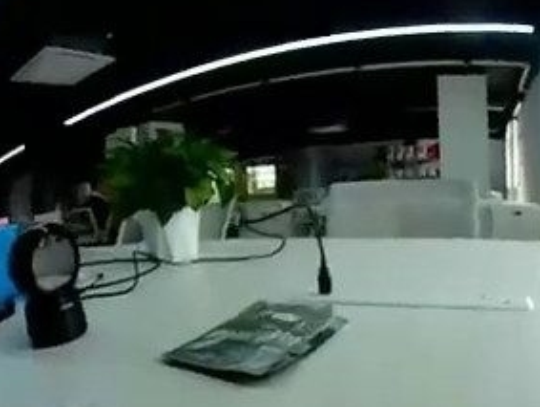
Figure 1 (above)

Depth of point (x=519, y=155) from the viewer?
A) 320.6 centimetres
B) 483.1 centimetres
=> B) 483.1 centimetres
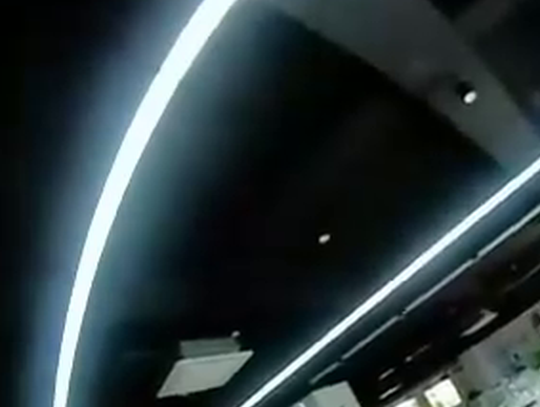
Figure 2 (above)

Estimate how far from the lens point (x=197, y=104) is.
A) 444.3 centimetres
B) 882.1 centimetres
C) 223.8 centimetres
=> C) 223.8 centimetres
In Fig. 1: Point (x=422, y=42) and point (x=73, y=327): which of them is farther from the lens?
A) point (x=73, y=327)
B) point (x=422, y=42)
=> B) point (x=422, y=42)
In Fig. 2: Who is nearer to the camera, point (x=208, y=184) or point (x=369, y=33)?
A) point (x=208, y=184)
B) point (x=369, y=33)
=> B) point (x=369, y=33)
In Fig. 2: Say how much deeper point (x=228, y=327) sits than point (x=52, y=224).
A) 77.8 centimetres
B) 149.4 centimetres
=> B) 149.4 centimetres
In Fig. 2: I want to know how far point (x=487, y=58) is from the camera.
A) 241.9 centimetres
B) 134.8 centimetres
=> A) 241.9 centimetres
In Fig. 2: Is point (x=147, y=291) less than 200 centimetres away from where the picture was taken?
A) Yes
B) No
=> B) No
